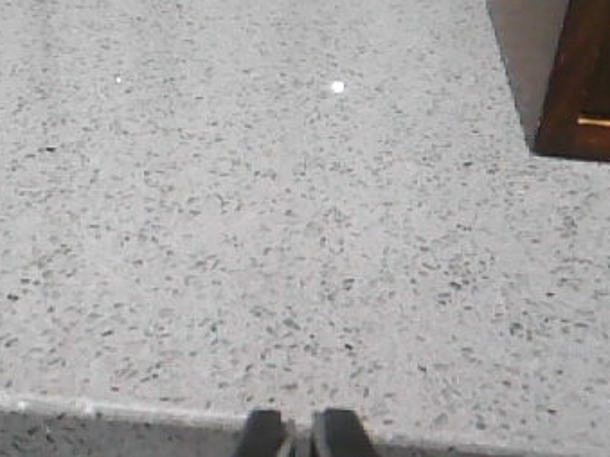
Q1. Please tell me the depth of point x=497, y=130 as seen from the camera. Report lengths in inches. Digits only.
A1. 12

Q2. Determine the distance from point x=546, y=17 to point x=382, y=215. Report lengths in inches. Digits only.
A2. 4

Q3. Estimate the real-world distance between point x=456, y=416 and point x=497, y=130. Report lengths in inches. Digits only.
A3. 5

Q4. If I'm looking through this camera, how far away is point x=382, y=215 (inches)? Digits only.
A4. 10

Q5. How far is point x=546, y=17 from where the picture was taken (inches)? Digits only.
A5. 11

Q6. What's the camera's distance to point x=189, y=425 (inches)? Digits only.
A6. 8

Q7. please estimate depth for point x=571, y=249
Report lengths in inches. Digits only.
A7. 10

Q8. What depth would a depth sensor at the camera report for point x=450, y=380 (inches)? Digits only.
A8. 8

